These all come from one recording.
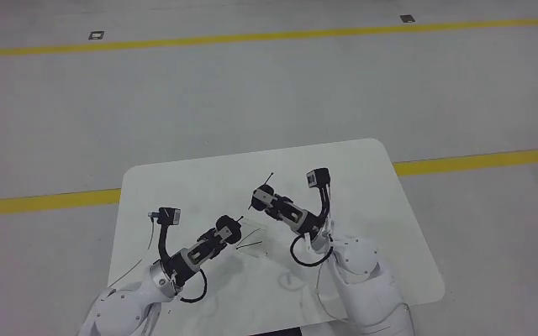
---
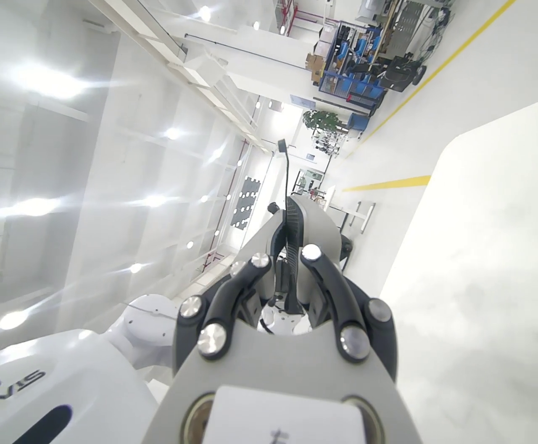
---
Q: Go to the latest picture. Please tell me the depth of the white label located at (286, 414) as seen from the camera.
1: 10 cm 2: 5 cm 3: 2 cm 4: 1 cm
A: 2
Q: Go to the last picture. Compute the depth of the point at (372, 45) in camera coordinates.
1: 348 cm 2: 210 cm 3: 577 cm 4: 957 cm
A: 1
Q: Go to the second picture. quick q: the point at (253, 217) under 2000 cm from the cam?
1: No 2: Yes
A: 2
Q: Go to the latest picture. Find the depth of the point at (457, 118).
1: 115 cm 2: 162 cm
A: 2
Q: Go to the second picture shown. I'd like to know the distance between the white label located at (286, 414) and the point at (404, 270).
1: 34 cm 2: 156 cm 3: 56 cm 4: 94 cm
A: 3
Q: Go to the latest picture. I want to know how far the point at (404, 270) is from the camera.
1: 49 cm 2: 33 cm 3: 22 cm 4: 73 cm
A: 1
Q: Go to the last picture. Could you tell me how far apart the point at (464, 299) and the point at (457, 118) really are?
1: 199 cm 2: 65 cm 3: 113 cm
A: 1
